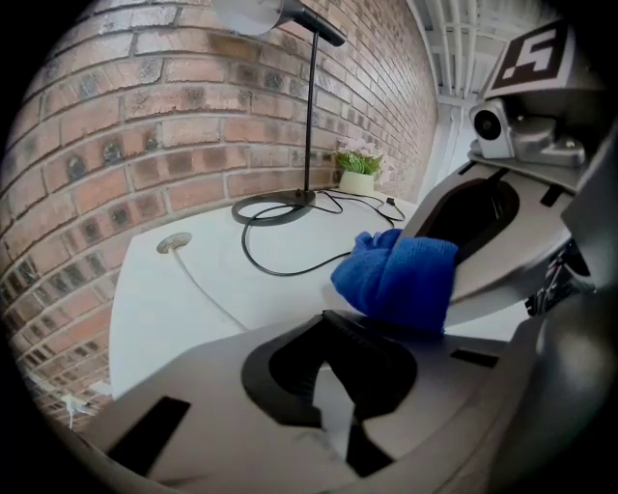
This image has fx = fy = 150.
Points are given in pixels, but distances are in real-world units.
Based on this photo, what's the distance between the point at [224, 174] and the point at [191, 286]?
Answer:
25 cm
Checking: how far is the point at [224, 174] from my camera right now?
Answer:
26 cm
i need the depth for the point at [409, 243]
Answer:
7 cm
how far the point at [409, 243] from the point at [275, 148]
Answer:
37 cm
